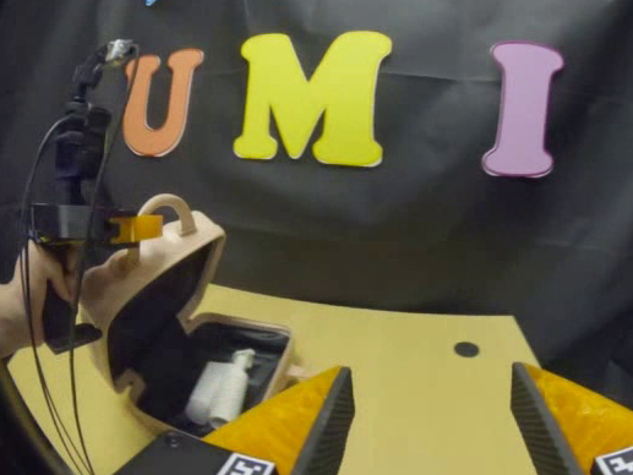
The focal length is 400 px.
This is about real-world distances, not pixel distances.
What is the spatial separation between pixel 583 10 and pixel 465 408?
97.0cm

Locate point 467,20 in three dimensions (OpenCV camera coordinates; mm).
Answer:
(291, -533, 699)

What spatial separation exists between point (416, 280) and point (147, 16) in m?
1.12

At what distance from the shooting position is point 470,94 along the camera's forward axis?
74.7 cm

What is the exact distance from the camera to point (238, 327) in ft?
2.27

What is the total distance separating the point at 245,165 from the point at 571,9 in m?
0.86

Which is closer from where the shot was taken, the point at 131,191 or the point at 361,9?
the point at 361,9

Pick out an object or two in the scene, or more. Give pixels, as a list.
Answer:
- white pump bottle (228, 389)
- beige suitcase (157, 302)

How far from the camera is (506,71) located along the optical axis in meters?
0.71

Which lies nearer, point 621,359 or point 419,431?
point 419,431

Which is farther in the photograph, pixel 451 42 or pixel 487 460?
pixel 451 42

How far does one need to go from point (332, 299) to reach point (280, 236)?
0.717 feet

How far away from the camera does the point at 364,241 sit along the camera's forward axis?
928 mm

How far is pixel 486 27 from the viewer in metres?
0.69

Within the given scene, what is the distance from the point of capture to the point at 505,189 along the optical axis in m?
0.80

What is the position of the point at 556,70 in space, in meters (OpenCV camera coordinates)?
(0.488, -0.414, 0.675)

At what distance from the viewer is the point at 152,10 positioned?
35.66 inches

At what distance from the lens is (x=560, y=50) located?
2.154ft
